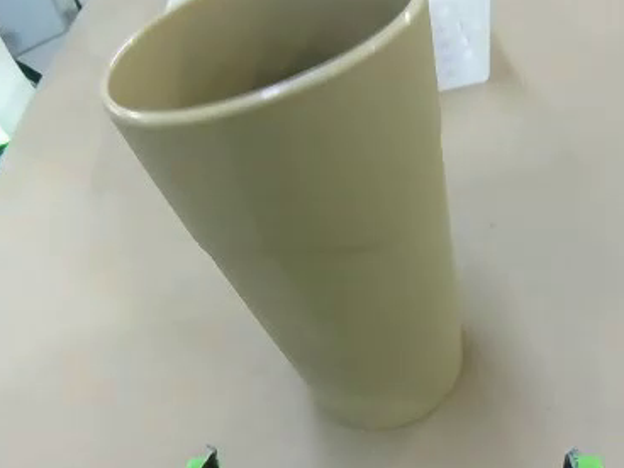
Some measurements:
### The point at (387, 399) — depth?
21.5 centimeters

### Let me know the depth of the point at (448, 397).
23.4 centimeters

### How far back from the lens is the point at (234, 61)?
19.2 centimeters

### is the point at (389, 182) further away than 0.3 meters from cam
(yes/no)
no

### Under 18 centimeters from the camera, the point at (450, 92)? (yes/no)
no

